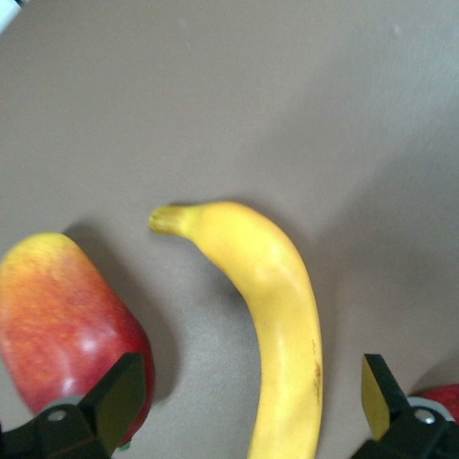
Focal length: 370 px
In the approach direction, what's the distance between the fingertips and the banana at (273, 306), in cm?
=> About 2.3 centimeters
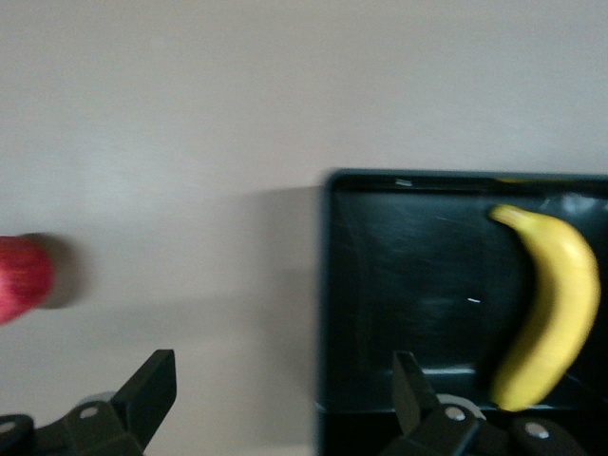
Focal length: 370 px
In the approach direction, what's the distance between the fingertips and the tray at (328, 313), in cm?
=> About 17.8 centimeters
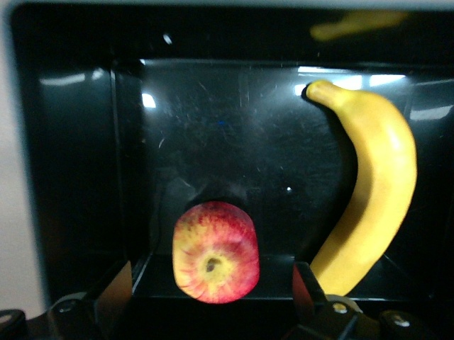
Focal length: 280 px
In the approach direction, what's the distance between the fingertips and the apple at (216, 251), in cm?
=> About 2.4 centimeters
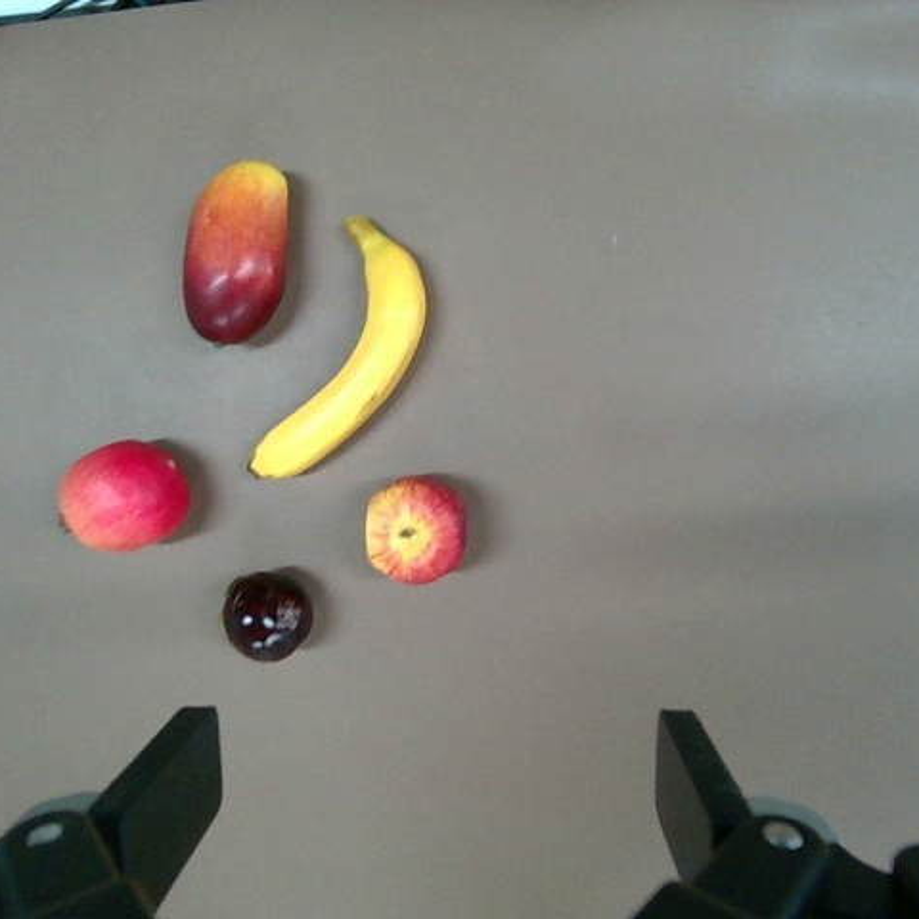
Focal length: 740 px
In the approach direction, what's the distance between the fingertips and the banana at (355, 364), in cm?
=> About 33.4 centimeters
